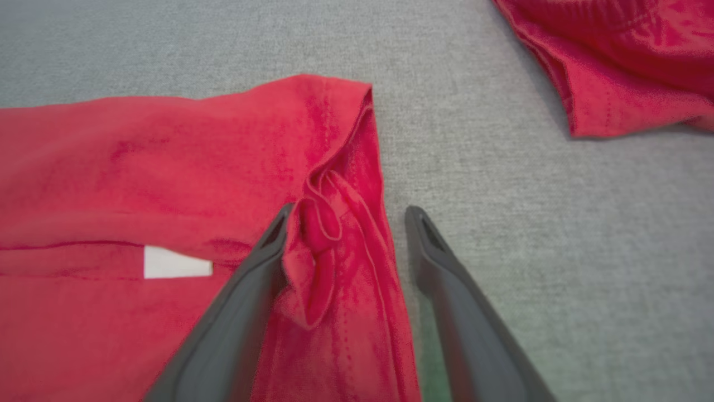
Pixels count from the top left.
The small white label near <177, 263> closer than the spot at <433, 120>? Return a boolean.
True

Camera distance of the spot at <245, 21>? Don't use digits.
Sixteen centimetres.

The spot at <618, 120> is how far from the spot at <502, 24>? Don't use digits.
Eight centimetres.

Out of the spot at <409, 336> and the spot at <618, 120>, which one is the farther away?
The spot at <618, 120>.

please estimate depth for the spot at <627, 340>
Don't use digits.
Eight centimetres.

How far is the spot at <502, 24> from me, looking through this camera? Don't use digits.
Fourteen centimetres.

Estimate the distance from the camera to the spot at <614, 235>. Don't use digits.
Nine centimetres.

